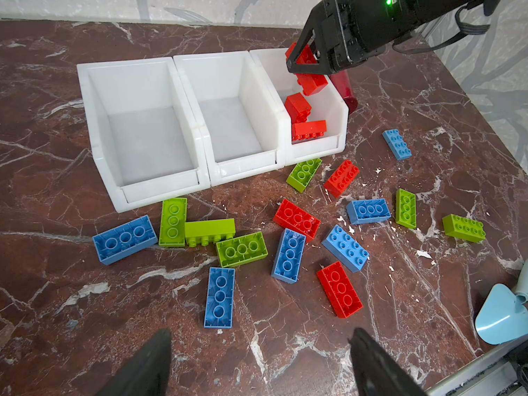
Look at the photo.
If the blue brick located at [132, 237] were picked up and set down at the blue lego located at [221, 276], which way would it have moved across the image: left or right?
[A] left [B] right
[B]
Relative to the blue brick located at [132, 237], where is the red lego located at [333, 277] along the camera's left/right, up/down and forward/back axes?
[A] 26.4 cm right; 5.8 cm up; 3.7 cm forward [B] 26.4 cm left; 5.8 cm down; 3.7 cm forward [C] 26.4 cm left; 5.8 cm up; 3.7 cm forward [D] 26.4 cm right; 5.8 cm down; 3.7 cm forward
[D]
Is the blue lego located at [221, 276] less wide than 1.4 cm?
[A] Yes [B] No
[B]
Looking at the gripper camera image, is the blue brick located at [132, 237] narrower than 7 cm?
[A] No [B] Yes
[B]
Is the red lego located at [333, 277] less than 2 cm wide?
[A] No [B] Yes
[A]
